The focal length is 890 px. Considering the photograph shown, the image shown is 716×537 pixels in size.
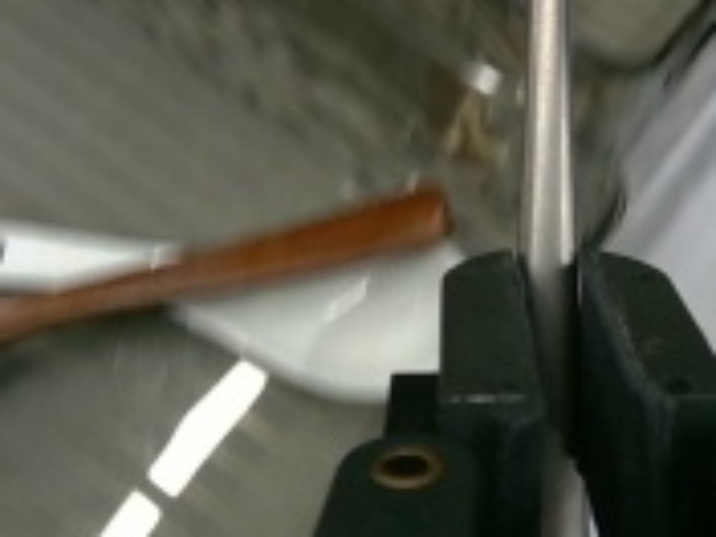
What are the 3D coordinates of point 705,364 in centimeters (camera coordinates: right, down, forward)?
(3.1, 0.9, 7.5)

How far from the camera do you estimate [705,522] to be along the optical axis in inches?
2.84

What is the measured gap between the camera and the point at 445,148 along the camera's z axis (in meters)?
0.204

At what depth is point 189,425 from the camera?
0.731 ft

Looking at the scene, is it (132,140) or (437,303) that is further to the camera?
(132,140)

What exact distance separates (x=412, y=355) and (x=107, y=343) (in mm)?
78

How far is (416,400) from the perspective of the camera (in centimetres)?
8.4

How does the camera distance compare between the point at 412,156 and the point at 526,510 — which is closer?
the point at 526,510

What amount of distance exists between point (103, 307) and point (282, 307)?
4.1 cm

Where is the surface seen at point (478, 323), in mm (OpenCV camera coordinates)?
(12, 5, 86)

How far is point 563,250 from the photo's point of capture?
0.312 feet

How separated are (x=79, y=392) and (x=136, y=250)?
0.037 metres

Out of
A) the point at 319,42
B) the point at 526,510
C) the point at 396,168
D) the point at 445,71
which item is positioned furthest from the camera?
the point at 396,168

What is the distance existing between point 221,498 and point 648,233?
133 mm

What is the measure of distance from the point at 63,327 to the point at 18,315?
0.065 feet

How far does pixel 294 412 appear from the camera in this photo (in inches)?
8.81

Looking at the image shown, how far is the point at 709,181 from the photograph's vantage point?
248 mm

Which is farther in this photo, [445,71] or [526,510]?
[445,71]

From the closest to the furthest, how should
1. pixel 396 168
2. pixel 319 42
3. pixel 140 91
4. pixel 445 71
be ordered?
pixel 445 71, pixel 319 42, pixel 396 168, pixel 140 91

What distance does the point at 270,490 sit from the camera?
217mm

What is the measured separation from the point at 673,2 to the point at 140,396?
19.8 centimetres

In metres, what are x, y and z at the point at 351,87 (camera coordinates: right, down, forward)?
(-0.001, -0.043, 0.214)

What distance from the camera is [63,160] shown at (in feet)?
0.818
